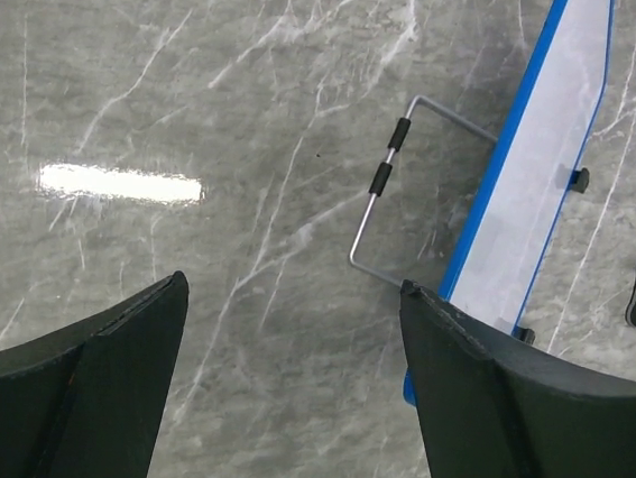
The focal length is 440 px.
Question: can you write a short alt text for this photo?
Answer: a gripper's dark fingers hover above a shiny grey surface with a blue-edged object and a bent metal rod on it.

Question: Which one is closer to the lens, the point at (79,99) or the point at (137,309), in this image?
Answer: Should be the point at (137,309).

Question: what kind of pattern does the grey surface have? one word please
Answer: marbled

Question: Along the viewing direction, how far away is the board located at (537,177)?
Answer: 10.9 inches from the camera.

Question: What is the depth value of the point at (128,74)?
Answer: Roughly 12.0 inches.

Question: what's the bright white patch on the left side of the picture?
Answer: it's a light reflecting off the shiny grey surface.

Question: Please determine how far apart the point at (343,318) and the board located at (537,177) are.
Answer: About 6.8 inches.

